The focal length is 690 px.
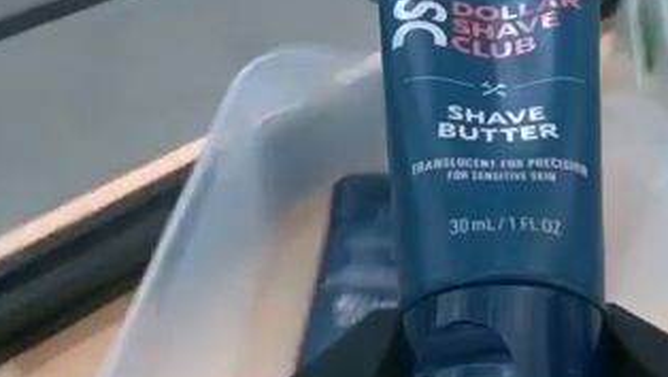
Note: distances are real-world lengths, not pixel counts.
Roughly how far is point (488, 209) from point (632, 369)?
0.028 m

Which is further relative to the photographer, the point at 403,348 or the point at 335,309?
the point at 335,309

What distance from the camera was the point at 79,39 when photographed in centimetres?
169.3

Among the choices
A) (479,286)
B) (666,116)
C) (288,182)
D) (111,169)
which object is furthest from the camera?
(111,169)

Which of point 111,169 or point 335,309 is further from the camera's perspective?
point 111,169

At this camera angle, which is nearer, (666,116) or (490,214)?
(490,214)

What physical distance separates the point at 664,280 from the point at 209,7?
173.0 cm

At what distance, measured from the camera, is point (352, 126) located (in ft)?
0.688

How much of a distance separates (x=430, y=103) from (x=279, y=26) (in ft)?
5.515

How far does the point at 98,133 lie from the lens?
58.39 inches

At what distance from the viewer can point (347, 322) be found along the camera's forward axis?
193mm

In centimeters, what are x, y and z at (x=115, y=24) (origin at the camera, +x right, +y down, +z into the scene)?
(-50.7, -38.8, 173.4)

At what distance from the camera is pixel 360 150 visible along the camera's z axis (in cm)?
21.6

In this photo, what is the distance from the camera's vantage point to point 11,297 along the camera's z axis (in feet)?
0.700

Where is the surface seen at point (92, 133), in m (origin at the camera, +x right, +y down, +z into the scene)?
(-0.480, -0.111, 1.484)

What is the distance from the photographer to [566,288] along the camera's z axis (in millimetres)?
88

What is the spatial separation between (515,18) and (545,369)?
0.061 meters

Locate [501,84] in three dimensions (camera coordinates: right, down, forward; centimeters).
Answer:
(2.7, -1.7, 10.7)

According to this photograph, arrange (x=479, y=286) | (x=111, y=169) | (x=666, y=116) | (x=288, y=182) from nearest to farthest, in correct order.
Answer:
(x=479, y=286)
(x=666, y=116)
(x=288, y=182)
(x=111, y=169)

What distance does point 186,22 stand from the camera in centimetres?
174.6

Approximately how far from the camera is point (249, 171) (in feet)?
0.659

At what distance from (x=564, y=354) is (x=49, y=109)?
1.578m

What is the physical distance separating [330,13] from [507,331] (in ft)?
5.755
